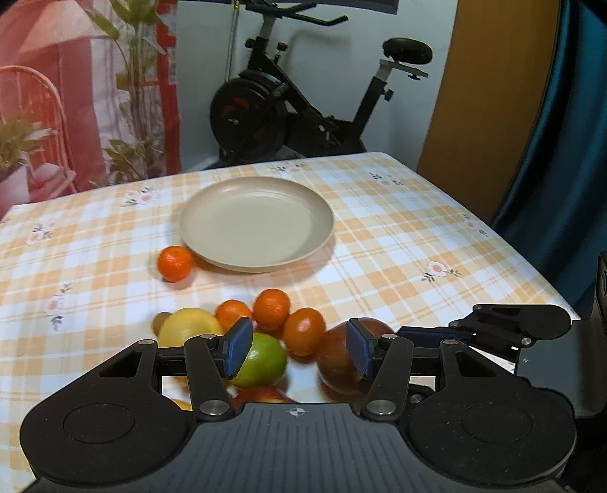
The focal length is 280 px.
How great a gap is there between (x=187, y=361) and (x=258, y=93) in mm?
1365

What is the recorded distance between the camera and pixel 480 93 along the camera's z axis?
0.59m

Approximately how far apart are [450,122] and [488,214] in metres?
0.33

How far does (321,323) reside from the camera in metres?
0.24

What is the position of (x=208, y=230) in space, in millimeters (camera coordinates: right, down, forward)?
(-113, -34, 347)

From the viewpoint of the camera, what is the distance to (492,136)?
640 millimetres

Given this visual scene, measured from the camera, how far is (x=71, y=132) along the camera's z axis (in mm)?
499

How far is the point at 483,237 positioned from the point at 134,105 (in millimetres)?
981

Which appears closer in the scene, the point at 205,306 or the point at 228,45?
the point at 205,306

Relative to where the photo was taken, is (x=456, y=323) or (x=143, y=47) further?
(x=143, y=47)

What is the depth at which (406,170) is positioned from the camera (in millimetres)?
577

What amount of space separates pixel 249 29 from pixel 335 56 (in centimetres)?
56.3

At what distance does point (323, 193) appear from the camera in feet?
1.49

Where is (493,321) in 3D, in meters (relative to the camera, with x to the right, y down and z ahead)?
(0.148, 0.049, 0.174)

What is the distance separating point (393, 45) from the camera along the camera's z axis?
771 millimetres

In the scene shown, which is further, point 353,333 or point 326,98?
point 326,98

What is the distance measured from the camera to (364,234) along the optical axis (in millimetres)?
381
